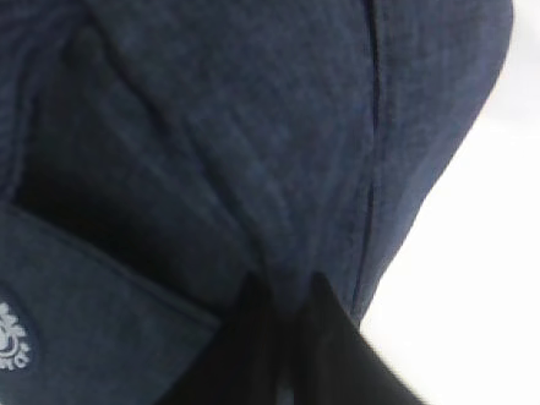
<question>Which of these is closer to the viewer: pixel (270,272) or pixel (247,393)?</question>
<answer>pixel (247,393)</answer>
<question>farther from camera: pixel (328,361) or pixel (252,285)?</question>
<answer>pixel (252,285)</answer>
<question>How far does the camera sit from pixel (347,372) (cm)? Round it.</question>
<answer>8 centimetres</answer>
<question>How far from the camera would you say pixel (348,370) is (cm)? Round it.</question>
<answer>8 centimetres</answer>
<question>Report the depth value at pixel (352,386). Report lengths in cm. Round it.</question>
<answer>8 centimetres</answer>
